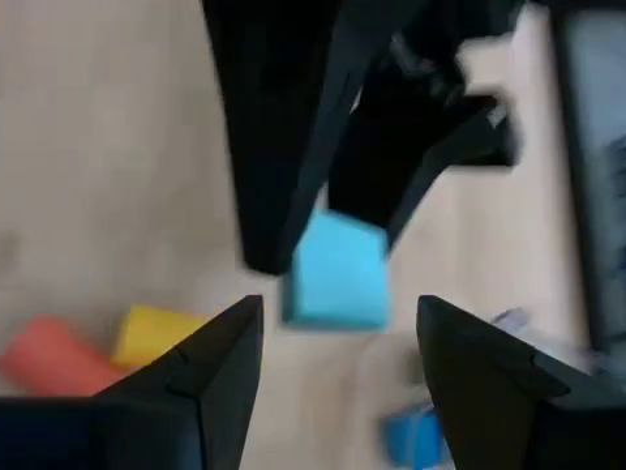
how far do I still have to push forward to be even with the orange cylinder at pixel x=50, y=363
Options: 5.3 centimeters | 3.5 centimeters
5.3 centimeters
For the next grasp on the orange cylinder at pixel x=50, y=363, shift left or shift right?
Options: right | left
left
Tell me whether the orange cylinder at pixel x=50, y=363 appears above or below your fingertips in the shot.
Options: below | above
below
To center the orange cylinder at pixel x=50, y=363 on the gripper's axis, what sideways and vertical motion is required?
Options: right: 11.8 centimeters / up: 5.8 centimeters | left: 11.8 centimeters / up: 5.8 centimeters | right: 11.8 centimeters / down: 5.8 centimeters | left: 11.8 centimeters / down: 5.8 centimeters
left: 11.8 centimeters / down: 5.8 centimeters
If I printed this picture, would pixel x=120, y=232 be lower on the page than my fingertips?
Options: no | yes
no
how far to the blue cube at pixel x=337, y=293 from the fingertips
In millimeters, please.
5 millimeters
